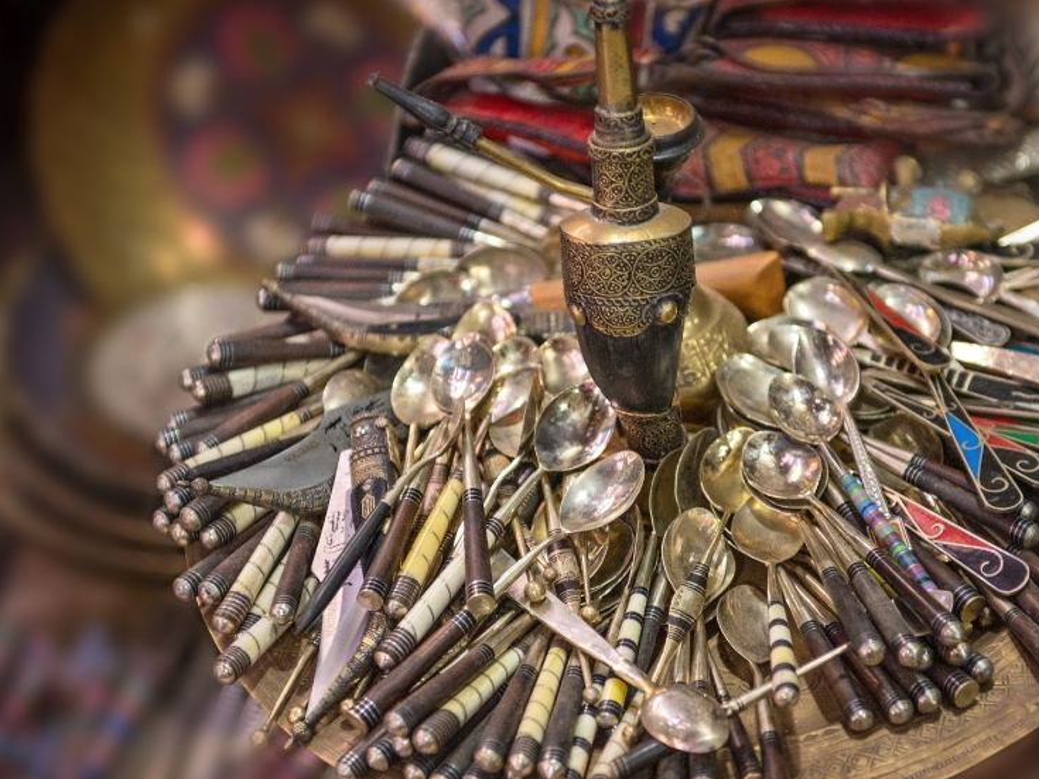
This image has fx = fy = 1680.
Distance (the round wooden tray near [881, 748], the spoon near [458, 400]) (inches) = 11.8
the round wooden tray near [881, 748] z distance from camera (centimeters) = 81.2
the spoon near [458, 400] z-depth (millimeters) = 927
